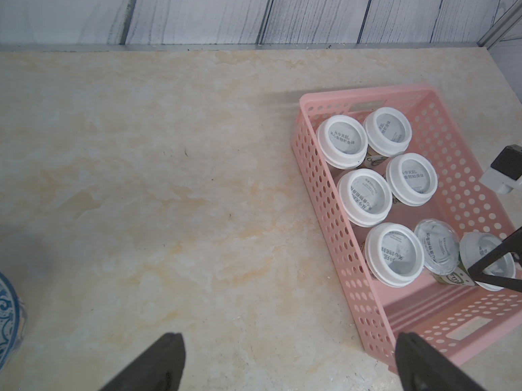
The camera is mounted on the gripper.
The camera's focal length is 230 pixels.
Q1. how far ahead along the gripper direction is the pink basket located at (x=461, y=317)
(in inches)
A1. It's 5.9 in.

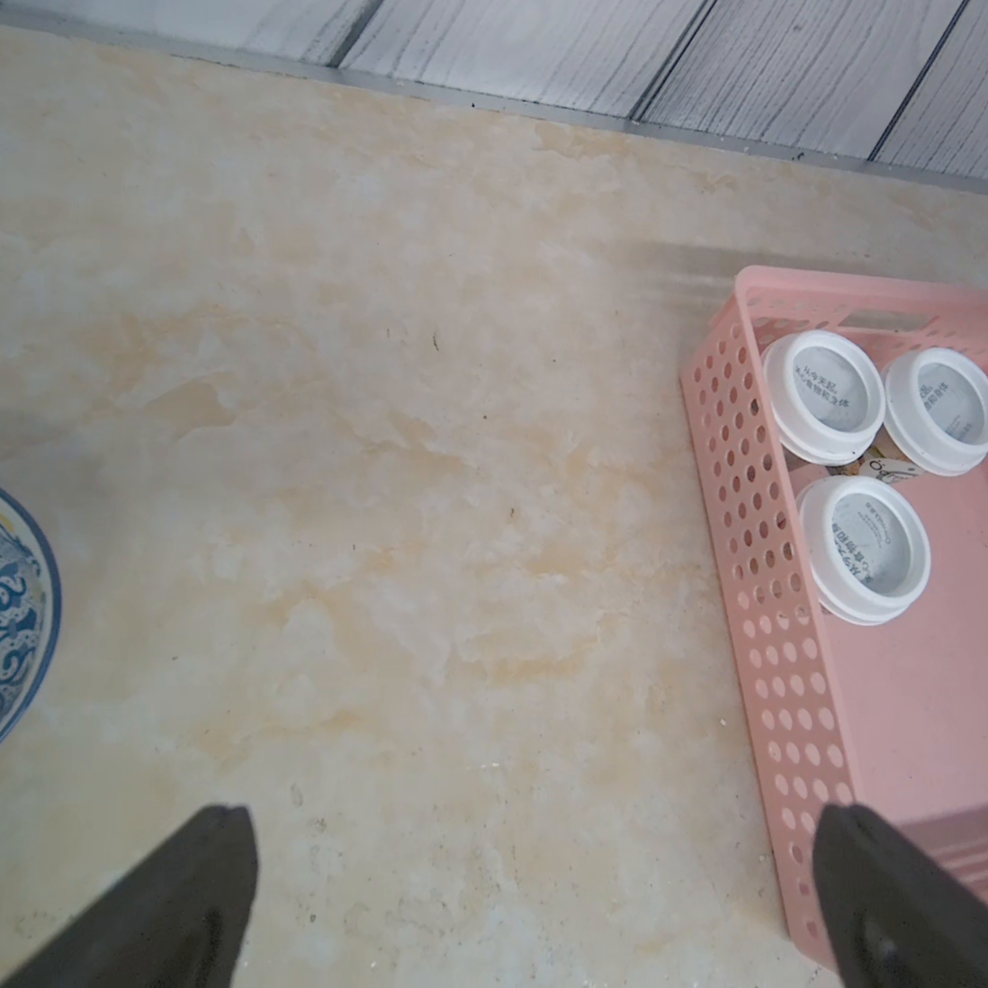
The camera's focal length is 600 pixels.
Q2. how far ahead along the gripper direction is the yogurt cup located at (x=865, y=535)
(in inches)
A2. It's 7.7 in.

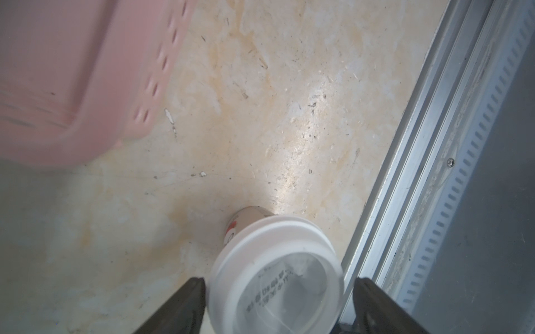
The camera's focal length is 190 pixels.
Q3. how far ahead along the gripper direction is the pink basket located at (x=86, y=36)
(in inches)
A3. It's 2.6 in.

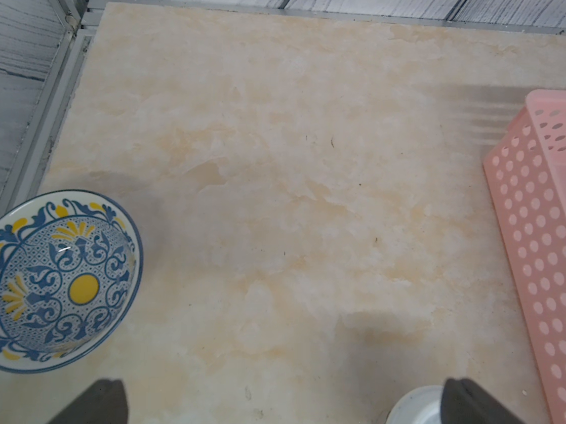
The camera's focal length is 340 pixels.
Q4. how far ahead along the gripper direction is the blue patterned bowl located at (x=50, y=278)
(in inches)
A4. It's 6.0 in.

